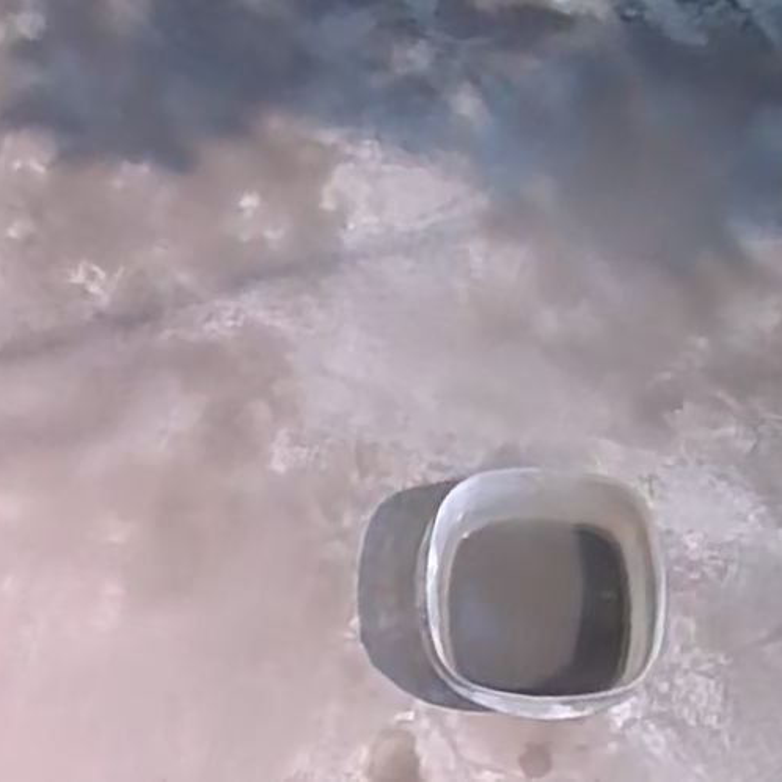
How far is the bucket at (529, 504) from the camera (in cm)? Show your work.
Edges: (540, 467), (540, 720)
True span ≈ 17.9 cm
Span in the image = 720 − 467 = 253 px
Focal length ≈ 1150 px
Distance = focal length × true span ÷ span in the image = 1150 × 17.9 ÷ 253 = 81.4 cm
